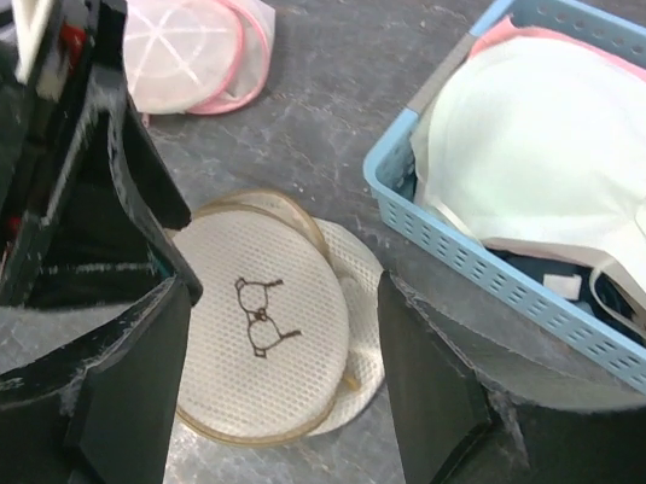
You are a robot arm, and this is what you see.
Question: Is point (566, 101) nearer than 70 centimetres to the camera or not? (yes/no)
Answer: Yes

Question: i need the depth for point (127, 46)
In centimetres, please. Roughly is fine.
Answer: 47 centimetres

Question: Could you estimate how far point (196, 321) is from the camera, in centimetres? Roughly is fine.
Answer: 33 centimetres

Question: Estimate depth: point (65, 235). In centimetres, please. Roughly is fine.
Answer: 19 centimetres

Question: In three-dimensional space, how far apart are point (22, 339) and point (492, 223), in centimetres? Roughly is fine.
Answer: 39 centimetres

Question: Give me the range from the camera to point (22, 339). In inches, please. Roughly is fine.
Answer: 17 inches

